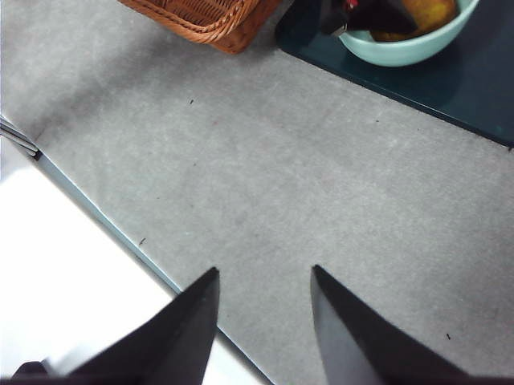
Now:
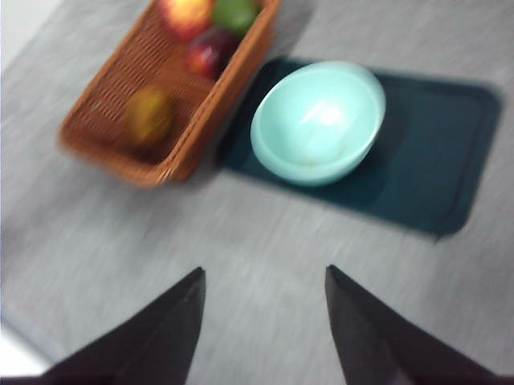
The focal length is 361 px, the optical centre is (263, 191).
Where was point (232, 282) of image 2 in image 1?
[272, 161]
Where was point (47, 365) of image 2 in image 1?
[81, 209]
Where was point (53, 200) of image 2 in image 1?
[102, 56]
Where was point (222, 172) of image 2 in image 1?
[279, 51]
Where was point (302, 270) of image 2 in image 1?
[349, 160]
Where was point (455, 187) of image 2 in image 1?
out of view
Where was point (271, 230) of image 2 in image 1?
[324, 116]
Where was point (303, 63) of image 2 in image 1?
out of view
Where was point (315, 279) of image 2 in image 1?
[361, 171]
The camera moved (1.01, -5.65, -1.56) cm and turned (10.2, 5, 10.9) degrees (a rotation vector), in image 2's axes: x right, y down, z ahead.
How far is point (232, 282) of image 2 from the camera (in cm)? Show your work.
Match in image 1: (272, 161)
Lens distortion: small
Corrected for the turn = (272, 161) rotated by (-10.2, -5, -10.9) degrees = (241, 227)
Parallax in y = 227 - 282 = -55 px
Pixels from centre = 227 - 191 = 36 px
Depth = (focal length * move down - pixels from centre * move ahead) / parallax = (361 * (-5.65) - 36 * (-1.56)) / (-55) = (-2039.65 - (-56.16)) / (-55) = -1983.49 / (-55) = 36.1 cm
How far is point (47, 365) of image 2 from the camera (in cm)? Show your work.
Match in image 1: (81, 209)
Lens distortion: small
Corrected for the turn = (81, 209) rotated by (-10.2, -5, -10.9) degrees = (46, 318)
Parallax in y = 318 - 365 = -47 px
Pixels from centre = 318 - 191 = 127 px
Depth = (focal length * move down - pixels from centre * move ahead) / parallax = (361 * (-5.65) - 127 * (-1.56)) / (-47) = (-2039.65 - (-198.12)) / (-47) = -1841.53 / (-47) = 39.2 cm
